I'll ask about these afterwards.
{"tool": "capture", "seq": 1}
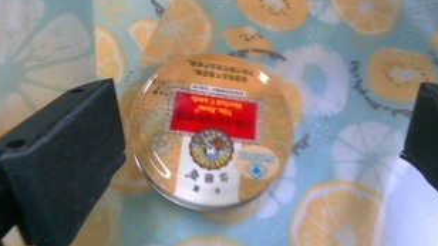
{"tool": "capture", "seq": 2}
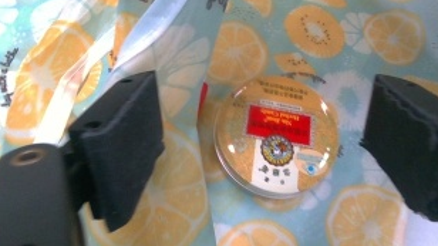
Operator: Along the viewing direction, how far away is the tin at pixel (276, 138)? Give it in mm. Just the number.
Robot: 169
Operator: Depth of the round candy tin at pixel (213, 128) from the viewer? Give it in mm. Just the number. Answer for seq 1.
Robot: 131
